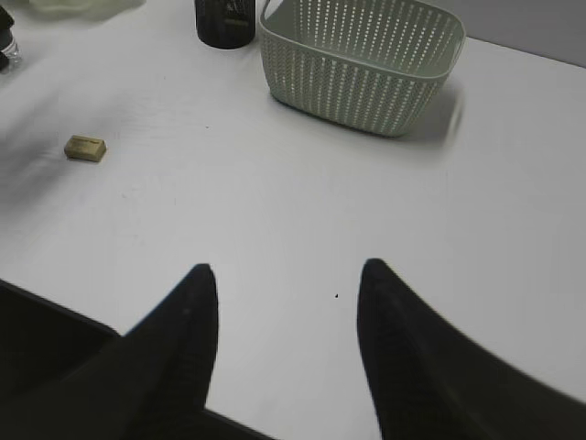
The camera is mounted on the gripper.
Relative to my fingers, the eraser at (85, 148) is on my left.
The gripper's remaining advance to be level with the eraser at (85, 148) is 33 cm.
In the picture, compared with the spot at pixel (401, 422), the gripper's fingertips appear higher.
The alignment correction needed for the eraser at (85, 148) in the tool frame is 19 cm to the left and 6 cm down.
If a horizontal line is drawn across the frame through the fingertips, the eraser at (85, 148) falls above it.
